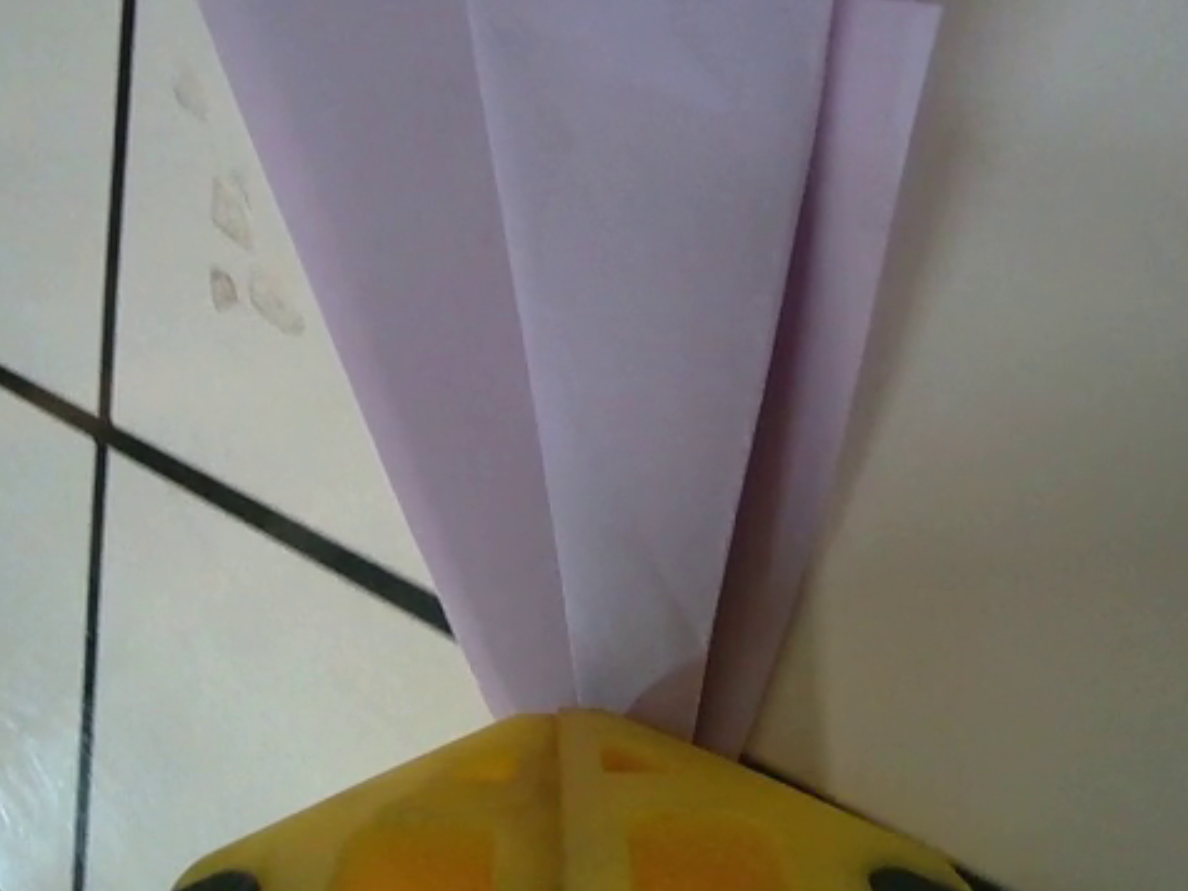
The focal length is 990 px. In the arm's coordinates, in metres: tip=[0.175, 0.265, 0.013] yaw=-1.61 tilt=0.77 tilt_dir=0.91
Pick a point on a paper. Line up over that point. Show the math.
Paper: pixel (881, 41)
Going straight down, the gripper lands at: (581, 754)
Error right in the picture ≈ 0.032 m
Error up in the picture ≈ 0.060 m
Picture right, in the arm's axes = (cos(yaw), sin(yaw)) = (cos(-1.61), sin(-1.61)) = (-0.039, -0.999)
Picture up, in the arm's axes = (-sin(yaw), cos(yaw)) = (0.999, -0.039)
Move = error right × picture right + error up × picture up = 0.032 × (-0.039, -0.999) + 0.060 × (0.999, -0.039) = (0.059, -0.034) m
Target = tip + move = (0.175, 0.265) + (0.059, -0.034) = (0.234, 0.231) m
Distance to move = √(0.059² + (-0.034)²) = 0.068 m
Lined up already (within 0.02 m)? 0.068 ≥ 0.02, so no
